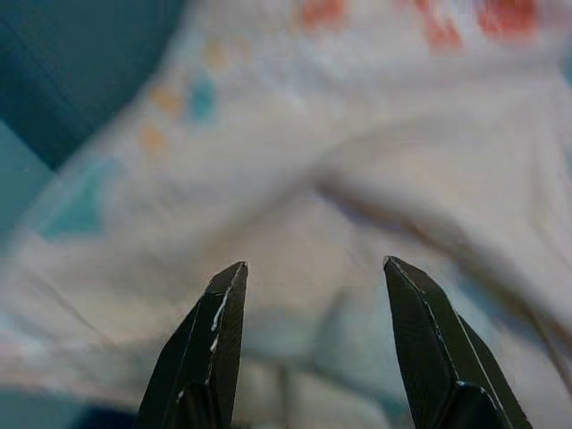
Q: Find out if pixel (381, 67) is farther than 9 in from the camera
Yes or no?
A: No.
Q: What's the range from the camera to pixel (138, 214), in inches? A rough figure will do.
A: 6 in.
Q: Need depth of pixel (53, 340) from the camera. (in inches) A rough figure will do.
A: 7 in.
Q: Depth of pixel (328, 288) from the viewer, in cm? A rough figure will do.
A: 15 cm.
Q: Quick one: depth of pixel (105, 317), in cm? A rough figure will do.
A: 16 cm.
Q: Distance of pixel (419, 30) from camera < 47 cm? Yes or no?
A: Yes.
